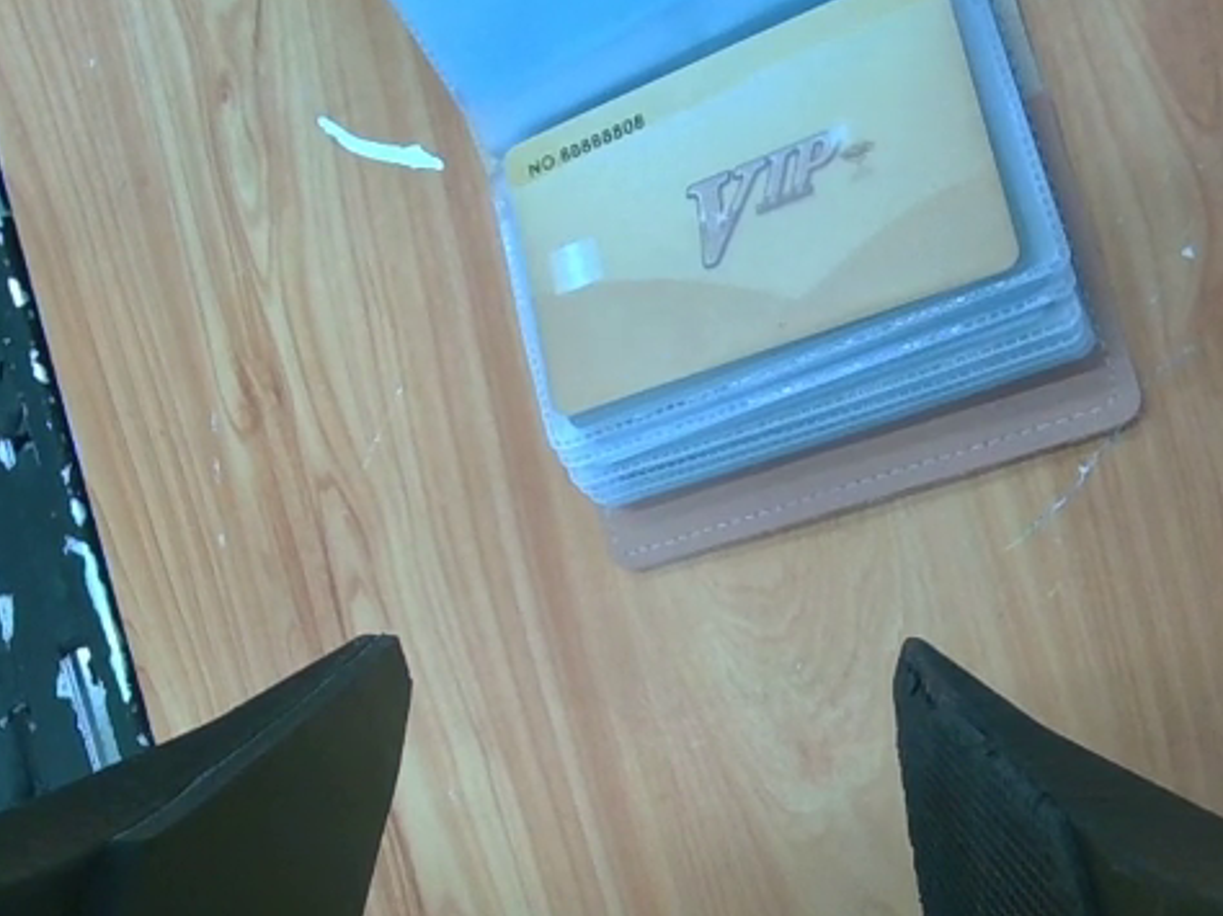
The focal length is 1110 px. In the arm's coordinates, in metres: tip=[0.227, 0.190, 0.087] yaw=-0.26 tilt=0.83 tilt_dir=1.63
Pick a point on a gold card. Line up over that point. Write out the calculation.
Gold card: pixel (757, 202)
Spot straight below the gripper: (774, 585)
Offset right in the picture ≈ 0.002 m
Offset up in the picture ≈ 0.069 m
Picture right, in the arm's axes = (cos(yaw), sin(yaw)) = (cos(-0.26), sin(-0.26)) = (0.966, -0.257)
Picture up, in the arm's axes = (-sin(yaw), cos(yaw)) = (0.257, 0.966)
Move = offset right × picture right + offset up × picture up = 0.002 × (0.966, -0.257) + 0.069 × (0.257, 0.966) = (0.020, 0.066) m
Target = tip + move = (0.227, 0.190) + (0.020, 0.066) = (0.247, 0.256) m
Length of the move = √(0.020² + 0.066²) = 0.069 m
Lined up before the move (within 0.02 m)? 0.069 ≥ 0.02, so no
